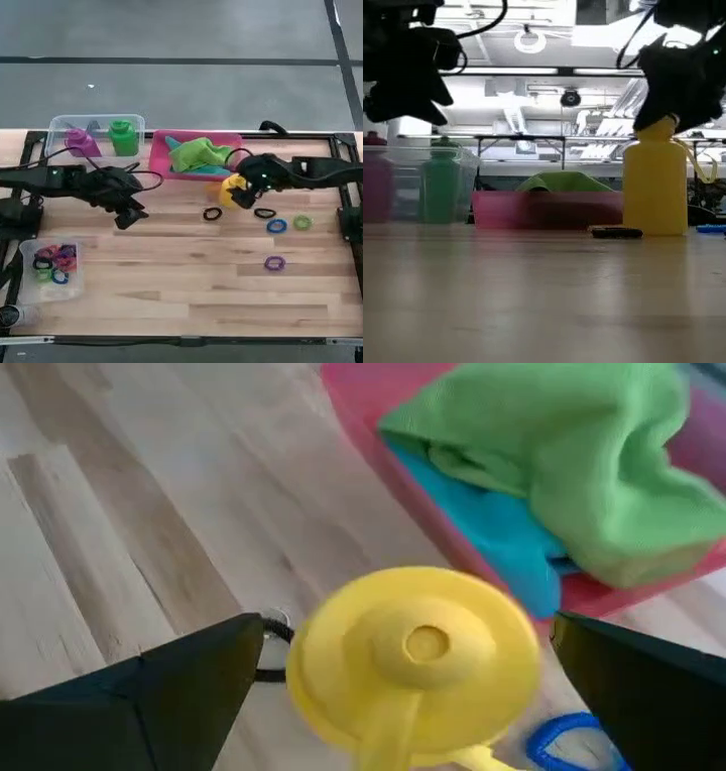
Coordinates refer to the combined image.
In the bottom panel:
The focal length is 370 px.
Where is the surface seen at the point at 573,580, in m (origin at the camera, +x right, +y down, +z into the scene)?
(0.139, 0.008, 0.251)

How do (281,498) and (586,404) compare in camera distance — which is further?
(281,498)

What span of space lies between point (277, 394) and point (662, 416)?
0.860 feet

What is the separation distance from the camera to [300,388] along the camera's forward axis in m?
0.307

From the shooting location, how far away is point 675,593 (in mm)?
246

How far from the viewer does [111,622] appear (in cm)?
24.2

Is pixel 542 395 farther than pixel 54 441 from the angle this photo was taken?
No

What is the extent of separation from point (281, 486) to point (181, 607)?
0.109 m

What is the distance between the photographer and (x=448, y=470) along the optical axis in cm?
26.4

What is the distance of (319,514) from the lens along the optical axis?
0.883 ft

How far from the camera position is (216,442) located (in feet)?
0.952

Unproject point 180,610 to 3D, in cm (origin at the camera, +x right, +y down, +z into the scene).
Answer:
(-12.1, 2.8, 24.5)

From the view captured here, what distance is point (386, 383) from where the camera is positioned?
0.300 meters

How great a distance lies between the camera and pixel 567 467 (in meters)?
0.217

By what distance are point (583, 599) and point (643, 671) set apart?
0.656 feet

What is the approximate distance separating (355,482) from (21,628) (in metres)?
0.240
